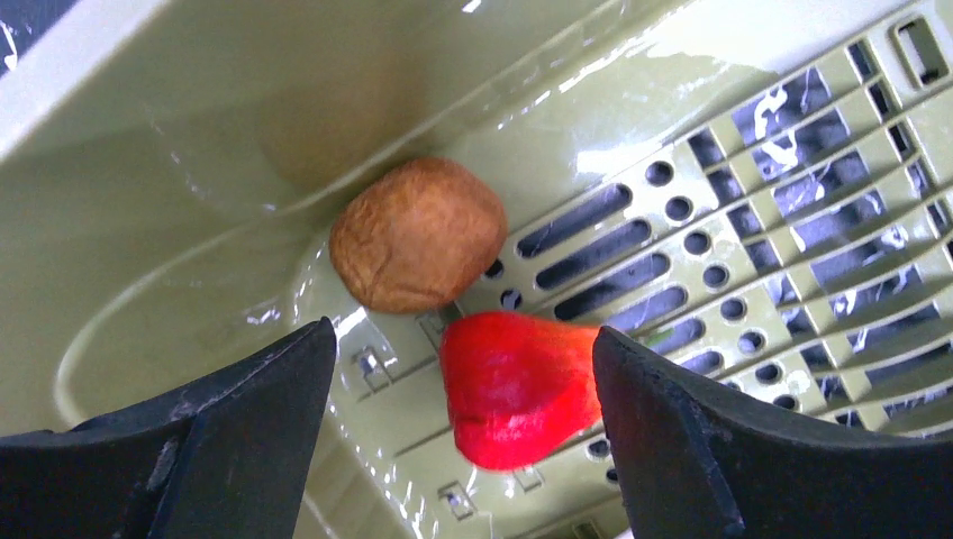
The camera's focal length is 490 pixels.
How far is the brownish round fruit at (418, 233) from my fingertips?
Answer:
Around 39 mm to the brownish round fruit at (418, 233).
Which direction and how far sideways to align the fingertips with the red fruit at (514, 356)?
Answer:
18 mm right, approximately.
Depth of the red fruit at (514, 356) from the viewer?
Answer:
Estimated at 167 mm.
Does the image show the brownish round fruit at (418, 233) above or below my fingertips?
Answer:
The brownish round fruit at (418, 233) appears above the fingertips in the image.
